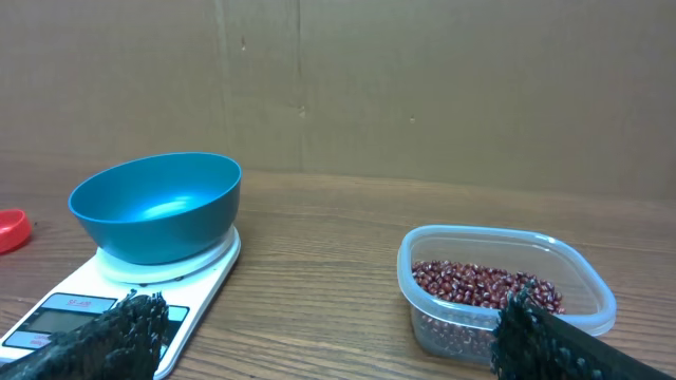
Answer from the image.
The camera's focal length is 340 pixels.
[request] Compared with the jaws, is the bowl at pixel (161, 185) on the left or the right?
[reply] Left
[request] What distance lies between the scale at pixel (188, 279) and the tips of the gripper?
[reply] 11.5 inches
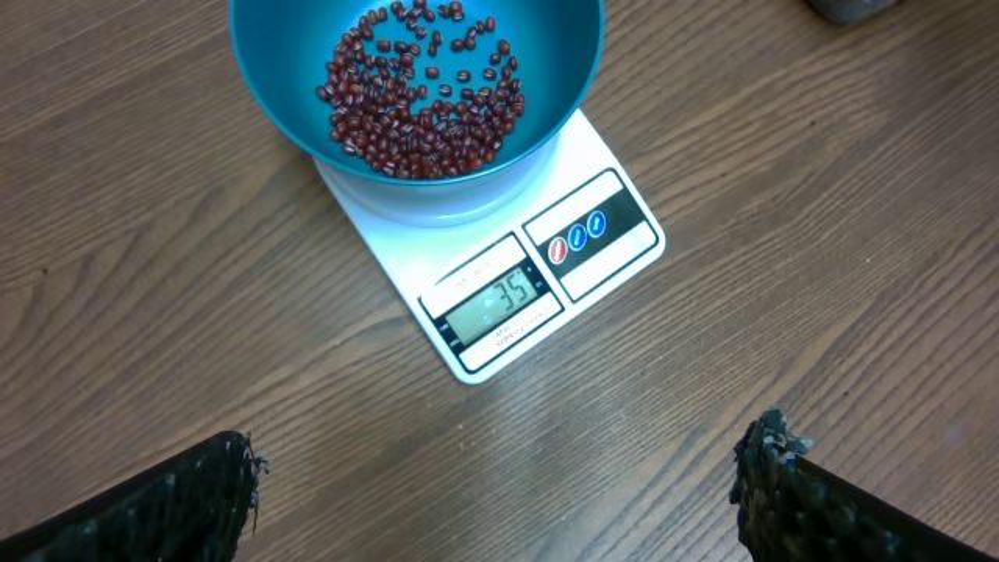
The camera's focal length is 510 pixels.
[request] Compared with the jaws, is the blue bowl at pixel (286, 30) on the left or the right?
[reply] Left
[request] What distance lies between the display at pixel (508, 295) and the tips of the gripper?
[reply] 7.9 inches
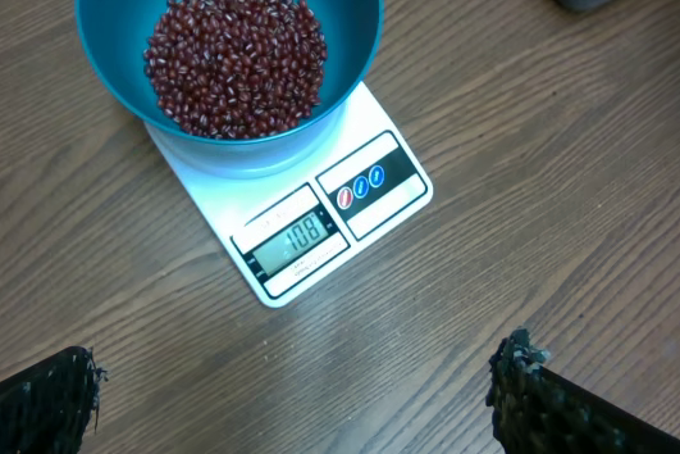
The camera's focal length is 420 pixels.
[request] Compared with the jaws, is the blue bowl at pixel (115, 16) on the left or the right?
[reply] Left
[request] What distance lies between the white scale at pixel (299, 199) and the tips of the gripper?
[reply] 8.0 inches
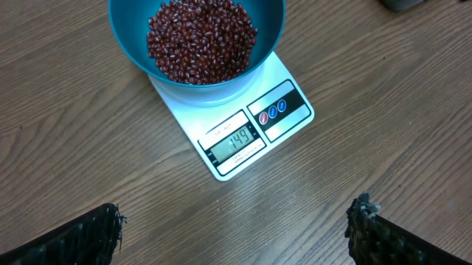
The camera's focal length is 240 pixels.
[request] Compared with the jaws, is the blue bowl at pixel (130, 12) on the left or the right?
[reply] Left
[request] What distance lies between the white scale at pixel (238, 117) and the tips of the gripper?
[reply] 8.1 inches
